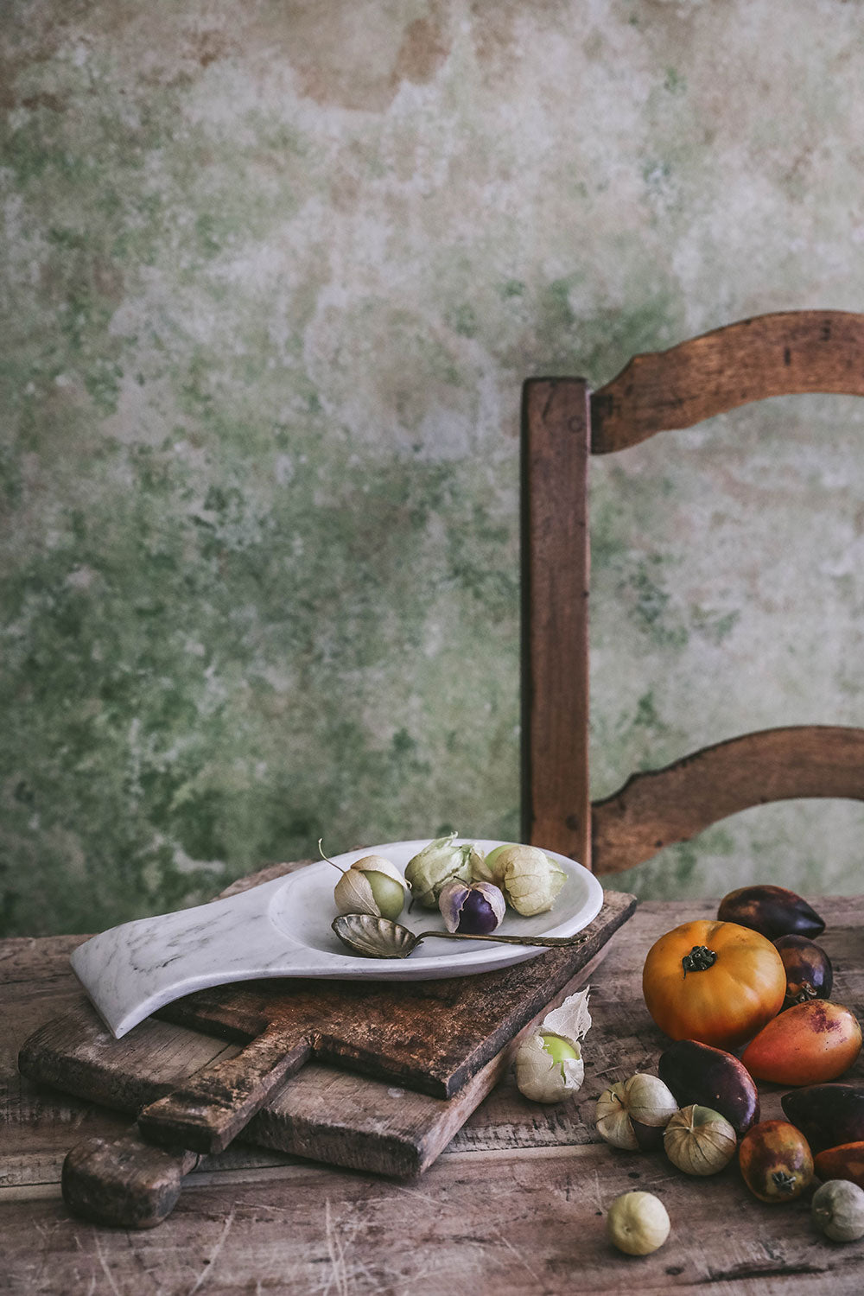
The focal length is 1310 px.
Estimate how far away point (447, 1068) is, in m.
0.658
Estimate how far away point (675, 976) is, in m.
0.732
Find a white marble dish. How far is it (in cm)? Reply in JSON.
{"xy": [297, 938], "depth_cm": 76.3}
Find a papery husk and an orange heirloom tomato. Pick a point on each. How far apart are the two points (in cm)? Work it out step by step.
Papery husk: pixel (545, 1067), depth ≈ 68.5 cm
Orange heirloom tomato: pixel (713, 982), depth ≈ 71.9 cm
Difference across the image ≈ 10.1 cm
Depth difference = 71.9 − 68.5 = 3.4 cm
Total distance = √(difference across the image² + depth difference²) = √(10.1² + 3.4²) = 10.7 cm
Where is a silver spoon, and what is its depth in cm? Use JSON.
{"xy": [406, 940], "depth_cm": 73.0}
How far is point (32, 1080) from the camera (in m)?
0.706
